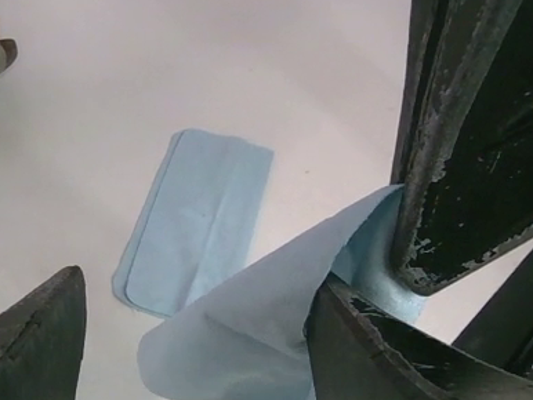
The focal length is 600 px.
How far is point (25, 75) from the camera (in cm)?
40.6
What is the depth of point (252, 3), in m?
0.485
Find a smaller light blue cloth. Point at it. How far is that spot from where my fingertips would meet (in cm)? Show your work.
Where the fingertips would meet: at (193, 282), depth ≈ 14.9 cm
Smaller light blue cloth: at (187, 250), depth ≈ 35.3 cm
Forward = object depth - fingertip depth = 35.3 - 14.9 = 20.4 cm
Right of the fingertips ≈ -0.7 cm
Down from the fingertips ≈ 0.4 cm
Distance = √(forward² + right² + down²) = √(20.4² + (-0.7)² + 0.4²) = 20.4 cm
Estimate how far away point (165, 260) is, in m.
0.348
